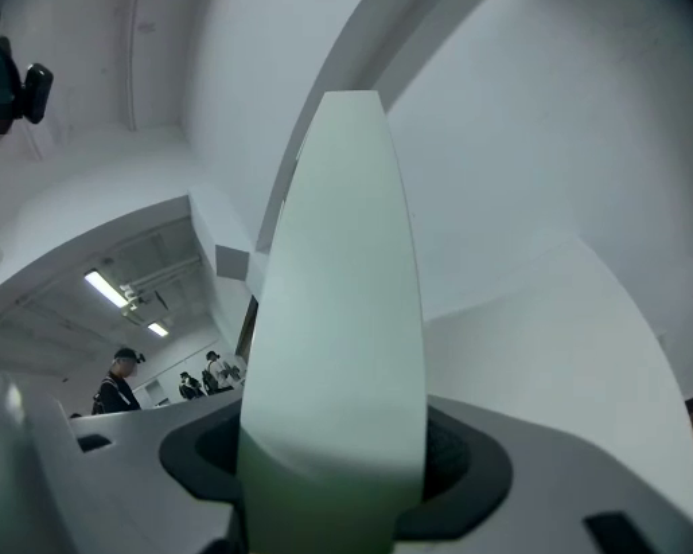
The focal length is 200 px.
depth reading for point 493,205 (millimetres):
445
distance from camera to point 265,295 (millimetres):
80
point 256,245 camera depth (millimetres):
1081
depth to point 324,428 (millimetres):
64
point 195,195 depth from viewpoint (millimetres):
1075
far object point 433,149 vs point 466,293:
point 466,293
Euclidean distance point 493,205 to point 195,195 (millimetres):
1510
